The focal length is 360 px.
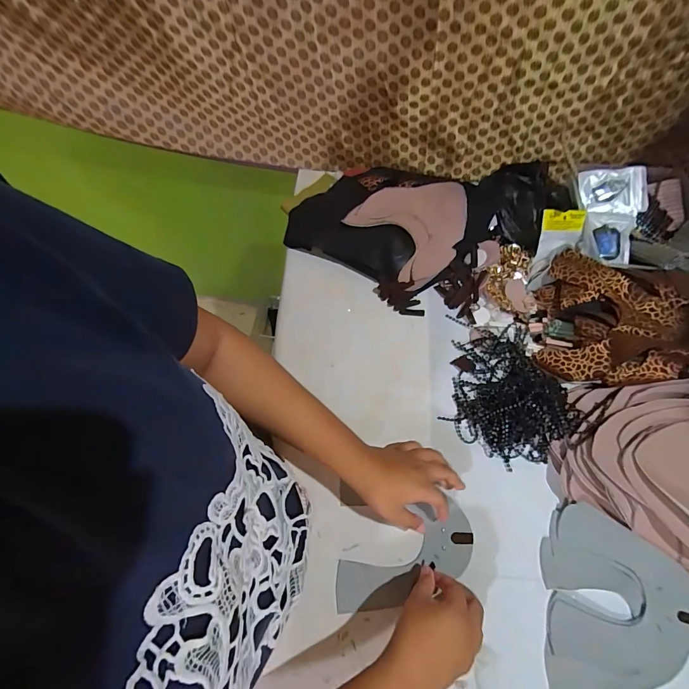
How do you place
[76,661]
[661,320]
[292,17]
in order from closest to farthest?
[76,661], [661,320], [292,17]

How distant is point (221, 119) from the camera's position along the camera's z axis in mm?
699

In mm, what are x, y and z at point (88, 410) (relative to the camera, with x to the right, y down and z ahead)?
(-109, 28, 154)

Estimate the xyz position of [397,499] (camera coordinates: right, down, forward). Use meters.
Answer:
(0.056, 0.165, 0.384)

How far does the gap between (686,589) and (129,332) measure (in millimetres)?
638

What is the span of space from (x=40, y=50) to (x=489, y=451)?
3.214 ft

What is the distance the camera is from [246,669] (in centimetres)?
21.9

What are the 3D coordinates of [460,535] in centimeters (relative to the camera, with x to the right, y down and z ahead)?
(14.2, 23.3, 43.8)

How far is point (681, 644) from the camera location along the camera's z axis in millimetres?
402

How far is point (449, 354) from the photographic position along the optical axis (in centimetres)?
52.6

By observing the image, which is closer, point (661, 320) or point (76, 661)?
point (76, 661)

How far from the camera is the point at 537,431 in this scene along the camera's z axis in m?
0.469

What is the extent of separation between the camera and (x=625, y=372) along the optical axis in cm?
47.1

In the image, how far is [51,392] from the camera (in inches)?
5.70

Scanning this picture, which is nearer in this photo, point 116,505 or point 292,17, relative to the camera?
point 116,505

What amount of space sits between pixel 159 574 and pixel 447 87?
2.361 feet

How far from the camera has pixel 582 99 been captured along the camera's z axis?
571mm

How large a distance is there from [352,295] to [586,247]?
0.377m

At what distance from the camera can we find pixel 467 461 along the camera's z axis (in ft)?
1.546

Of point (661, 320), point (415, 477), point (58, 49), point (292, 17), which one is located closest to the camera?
point (415, 477)

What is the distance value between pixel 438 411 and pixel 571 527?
0.209 meters

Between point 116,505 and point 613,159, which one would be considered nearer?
point 116,505

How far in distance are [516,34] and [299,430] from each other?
616 millimetres
